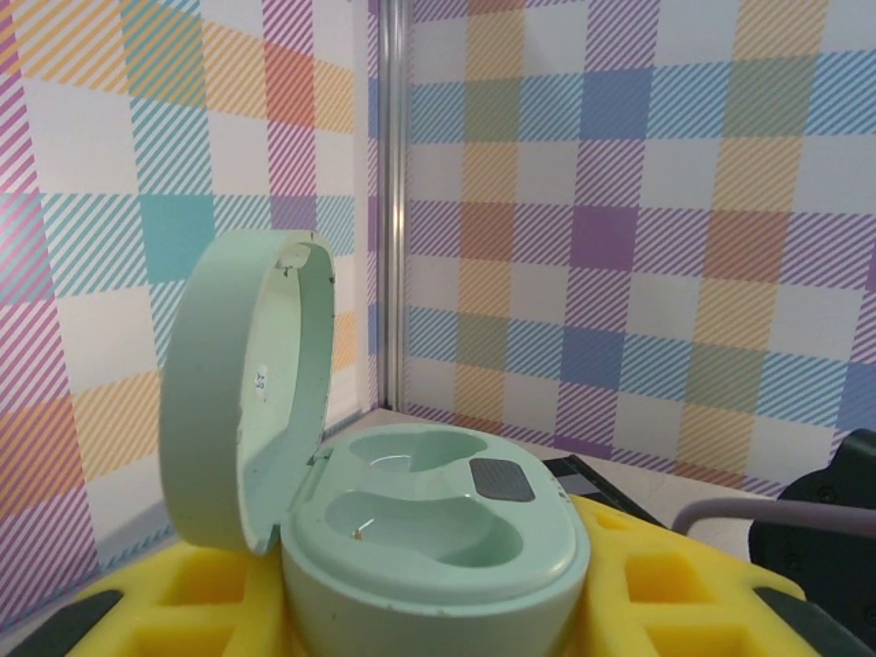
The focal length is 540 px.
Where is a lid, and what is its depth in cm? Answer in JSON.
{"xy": [236, 372], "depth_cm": 5.3}
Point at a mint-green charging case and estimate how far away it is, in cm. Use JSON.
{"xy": [433, 539], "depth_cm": 7.0}
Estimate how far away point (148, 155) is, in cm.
51.8
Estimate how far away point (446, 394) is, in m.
0.93
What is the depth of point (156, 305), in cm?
54.5
